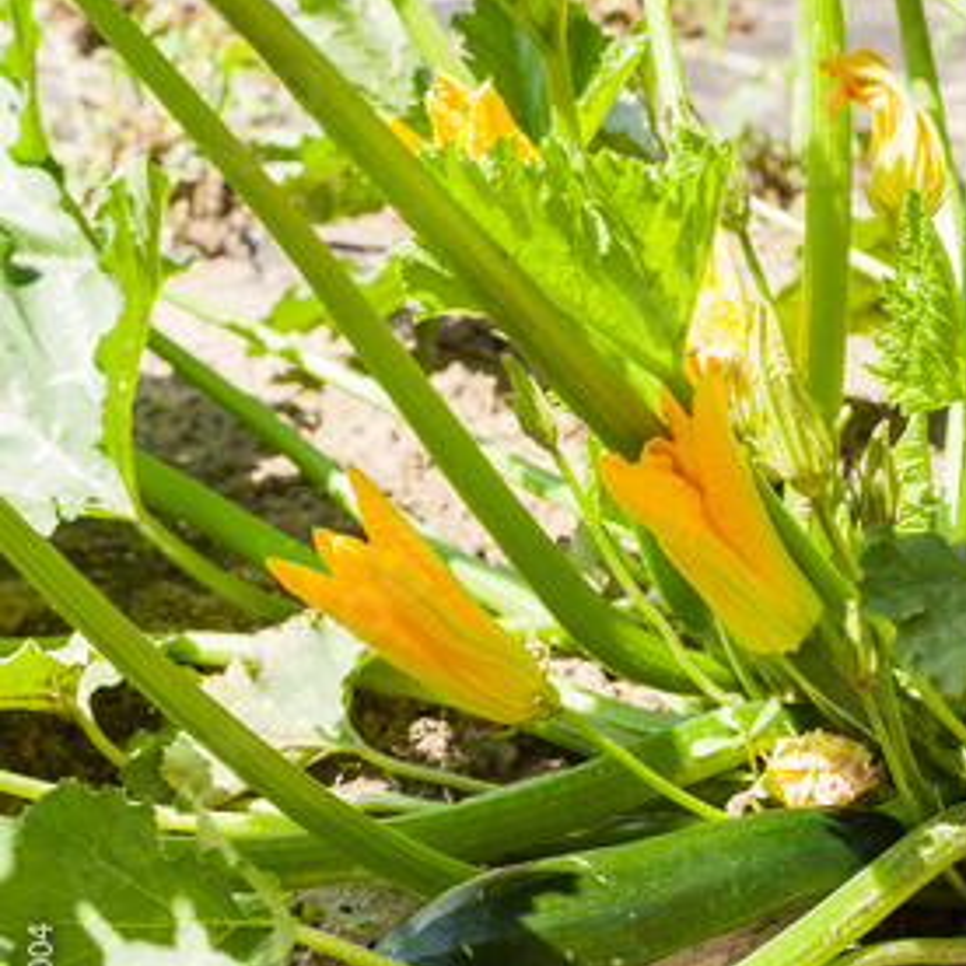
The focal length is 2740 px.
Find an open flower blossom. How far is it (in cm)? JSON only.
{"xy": [418, 614], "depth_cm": 89.6}
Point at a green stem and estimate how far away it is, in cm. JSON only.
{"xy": [820, 124], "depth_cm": 101.7}
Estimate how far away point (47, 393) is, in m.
1.045
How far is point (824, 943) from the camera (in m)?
0.899
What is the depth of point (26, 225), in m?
1.086
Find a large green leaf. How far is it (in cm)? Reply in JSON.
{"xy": [596, 236], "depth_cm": 85.8}
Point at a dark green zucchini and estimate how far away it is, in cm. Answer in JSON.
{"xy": [607, 922], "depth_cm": 93.6}
